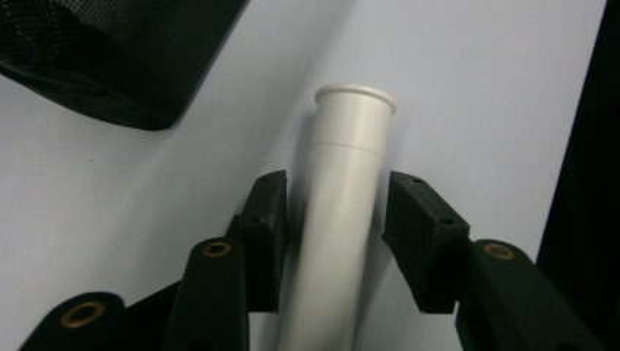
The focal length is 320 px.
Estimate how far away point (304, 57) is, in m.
0.123
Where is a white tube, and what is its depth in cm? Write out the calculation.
Position in the image: (356, 107)
Opposite edges: (306, 215), (369, 225)
Size in the image = √((369 - 306)² + (225 - 215)²) = 64 px
Physical size ≈ 2.0 cm
Distance from the camera = focal length · physical size / size in the image = 320 · 2.0 / 64 = 10.0 cm
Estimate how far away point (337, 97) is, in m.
0.097
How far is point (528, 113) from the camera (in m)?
0.125
